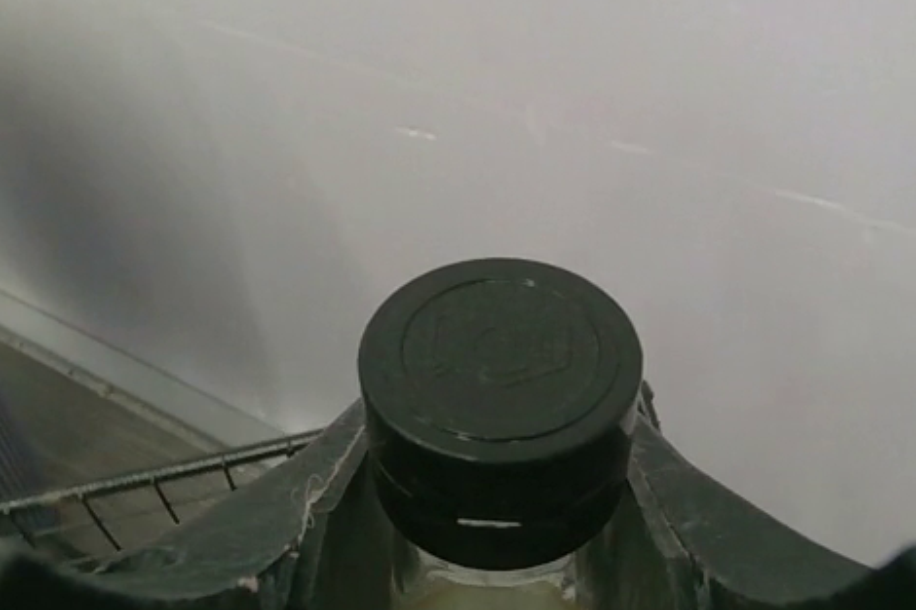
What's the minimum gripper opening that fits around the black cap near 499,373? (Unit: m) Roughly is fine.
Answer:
0.03m
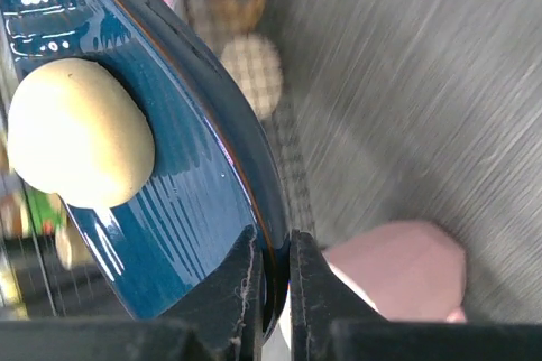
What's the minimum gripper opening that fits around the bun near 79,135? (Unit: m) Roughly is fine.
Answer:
0.05m
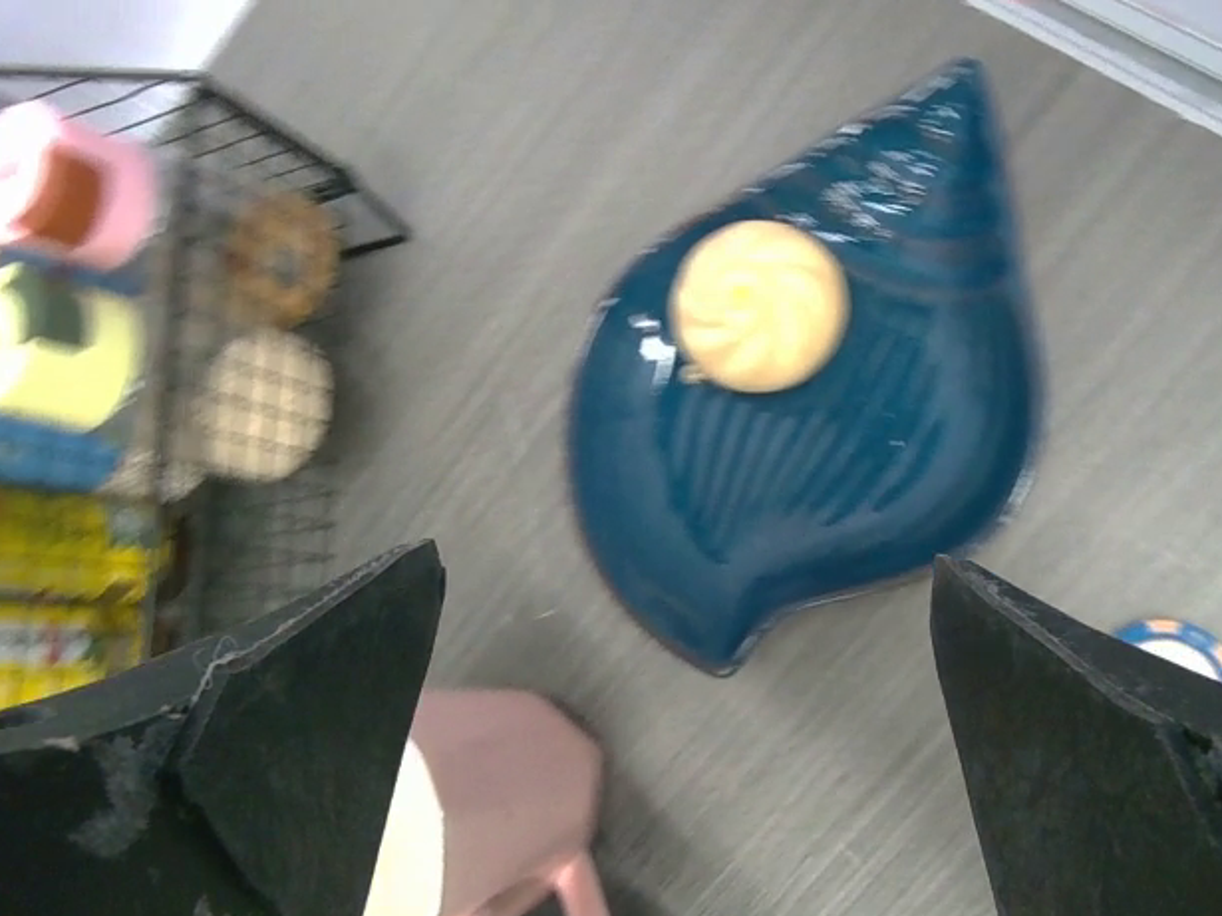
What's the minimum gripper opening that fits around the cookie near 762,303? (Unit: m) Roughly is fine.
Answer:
0.06m
